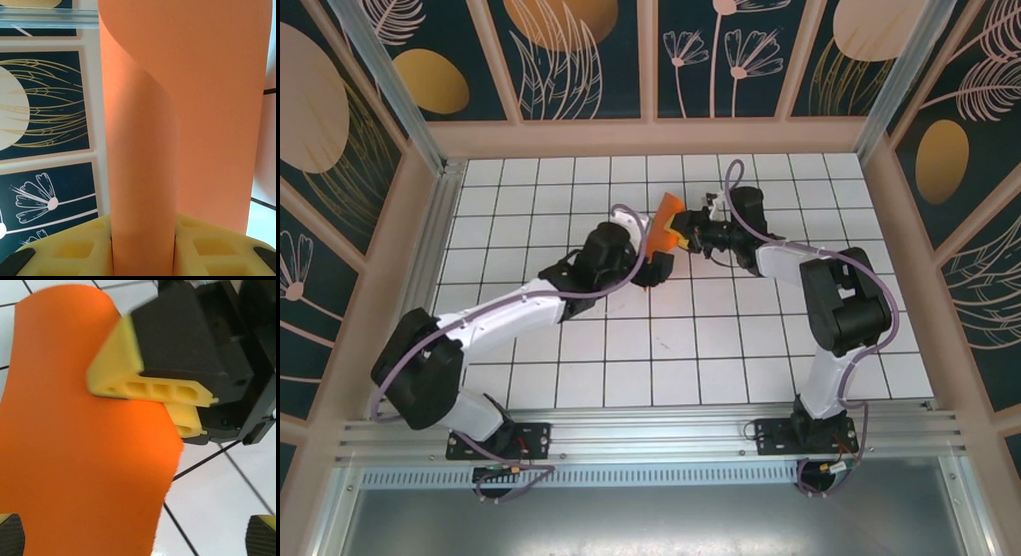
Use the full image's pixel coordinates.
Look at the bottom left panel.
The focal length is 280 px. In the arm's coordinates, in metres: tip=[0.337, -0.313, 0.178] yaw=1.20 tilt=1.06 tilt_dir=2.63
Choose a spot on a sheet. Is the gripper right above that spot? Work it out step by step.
Sheet: pixel (68, 444)
Spot straight below the gripper: (112, 549)
Error right in the image ≈ -0.026 m
Error up in the image ≈ 0.051 m
Image right, in the arm's axes = (cos(yaw), sin(yaw)) = (cos(1.20), sin(1.20)) = (0.362, 0.932)
Image up, in the arm's axes = (-sin(yaw), cos(yaw)) = (-0.932, 0.362)
Move = error right × image right + error up × image up = -0.026 × (0.362, 0.932) + 0.051 × (-0.932, 0.362) = (-0.057, -0.006) m
Target = tip + move = (0.337, -0.313) + (-0.057, -0.006) = (0.280, -0.319) m
Length of the move = √((-0.057)² + (-0.006)²) = 0.057 m
Lined up (within 0.02 m)? 0.057 ≥ 0.02, so no
